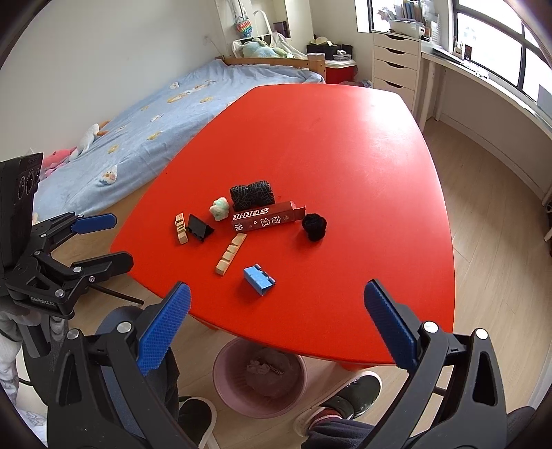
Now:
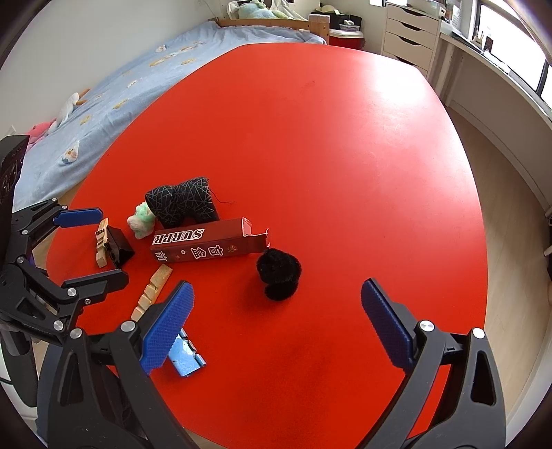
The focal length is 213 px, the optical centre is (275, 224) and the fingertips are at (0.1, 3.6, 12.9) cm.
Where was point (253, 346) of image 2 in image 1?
[303, 267]
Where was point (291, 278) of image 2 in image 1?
[322, 225]
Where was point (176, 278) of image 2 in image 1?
[249, 240]
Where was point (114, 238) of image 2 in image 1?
[200, 221]
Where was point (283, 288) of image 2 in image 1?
[318, 231]
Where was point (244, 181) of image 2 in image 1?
[285, 184]
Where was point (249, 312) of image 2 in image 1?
[299, 250]
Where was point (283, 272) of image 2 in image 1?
[317, 222]
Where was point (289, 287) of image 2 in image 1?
[321, 232]
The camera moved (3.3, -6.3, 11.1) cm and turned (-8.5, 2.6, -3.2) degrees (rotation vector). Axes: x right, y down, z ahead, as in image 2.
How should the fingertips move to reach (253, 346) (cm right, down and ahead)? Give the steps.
Same point in image 1: (303, 267)
Lens distortion: too large to triangulate
Depth: about 12.1 cm
Right of the camera: about -1.5 cm
Down from the camera: about 7.9 cm
Offset = (right, down, depth) - fingertips = (-1.5, 7.9, 12.1) - (0.1, 3.6, 12.9) = (-1.6, 4.3, -0.8) cm
Is that point where the fingertips would close? no
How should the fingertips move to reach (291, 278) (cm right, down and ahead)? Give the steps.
Same point in image 1: (322, 225)
Lens distortion: small
With the camera's turn undone = (322, 225) rotated by (8.5, -2.6, 3.2) degrees = (313, 196)
Parallax in y = 196 - 278 = -82 px
Pixels from centre = 196 - 224 = -28 px
Depth = (focal length * move down - pixels from centre * move ahead) / parallax = (213 * (-6.3) - (-28) * 11.1) / (-82) = (-1341.9 - (-310.8)) / (-82) = -1031.1 / (-82) = 12.6 cm
Right of the camera = (x - centre x) * depth / focal length = (291 - 275) * 12.6 / 213 = 0.9 cm
Down from the camera = (y - centre y) * depth / focal length = (278 - 224) * 12.6 / 213 = 3.2 cm
Offset = (right, down, depth) - fingertips = (0.9, 3.2, 12.6) - (0.1, 3.6, 12.9) = (0.8, -0.4, -0.3) cm
Is that point where the fingertips would close? yes
